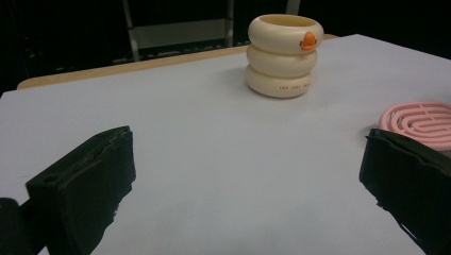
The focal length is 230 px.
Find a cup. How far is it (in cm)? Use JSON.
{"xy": [285, 56], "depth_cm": 30.1}
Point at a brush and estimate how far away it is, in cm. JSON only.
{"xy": [420, 120], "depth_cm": 24.9}
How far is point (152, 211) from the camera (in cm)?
18.5
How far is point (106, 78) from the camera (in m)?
0.38
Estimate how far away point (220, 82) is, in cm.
38.0
